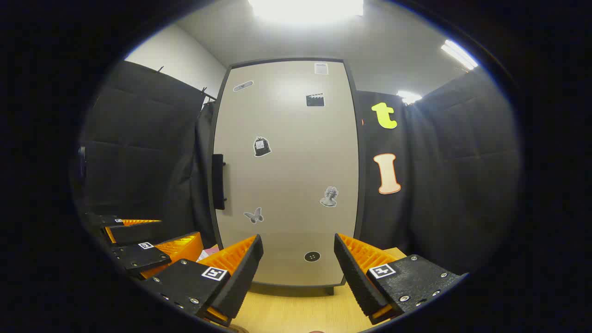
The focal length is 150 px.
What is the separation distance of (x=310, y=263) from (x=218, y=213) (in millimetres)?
284

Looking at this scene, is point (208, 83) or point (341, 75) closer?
point (341, 75)

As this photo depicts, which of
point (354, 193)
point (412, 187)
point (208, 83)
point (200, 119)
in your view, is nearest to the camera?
point (354, 193)

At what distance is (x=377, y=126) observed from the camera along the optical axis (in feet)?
2.901

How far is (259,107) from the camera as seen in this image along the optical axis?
13.10 inches

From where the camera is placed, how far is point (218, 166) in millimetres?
305

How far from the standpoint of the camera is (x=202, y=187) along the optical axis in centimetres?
89.7

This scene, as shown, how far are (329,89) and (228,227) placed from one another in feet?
1.574

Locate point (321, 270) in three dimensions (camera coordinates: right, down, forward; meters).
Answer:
(0.068, 0.317, 0.318)

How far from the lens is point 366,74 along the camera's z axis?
52.39 inches

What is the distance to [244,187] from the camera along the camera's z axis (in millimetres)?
331

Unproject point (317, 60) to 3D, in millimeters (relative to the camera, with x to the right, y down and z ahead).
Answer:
(62, -375, 326)

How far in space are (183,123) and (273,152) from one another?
108.4 cm

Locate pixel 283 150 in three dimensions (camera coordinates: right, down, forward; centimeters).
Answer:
(-3.0, -4.9, 32.6)

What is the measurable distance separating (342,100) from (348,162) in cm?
17.4

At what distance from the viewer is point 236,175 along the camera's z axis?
333 millimetres

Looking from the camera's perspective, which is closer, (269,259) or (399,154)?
(269,259)

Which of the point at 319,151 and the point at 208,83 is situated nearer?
the point at 319,151

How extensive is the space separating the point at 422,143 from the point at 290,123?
3.145 ft

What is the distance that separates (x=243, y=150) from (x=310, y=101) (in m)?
0.208

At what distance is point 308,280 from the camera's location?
31.9 cm

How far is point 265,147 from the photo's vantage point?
1.079ft

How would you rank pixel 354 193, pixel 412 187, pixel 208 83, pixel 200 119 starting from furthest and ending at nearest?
pixel 208 83
pixel 200 119
pixel 412 187
pixel 354 193
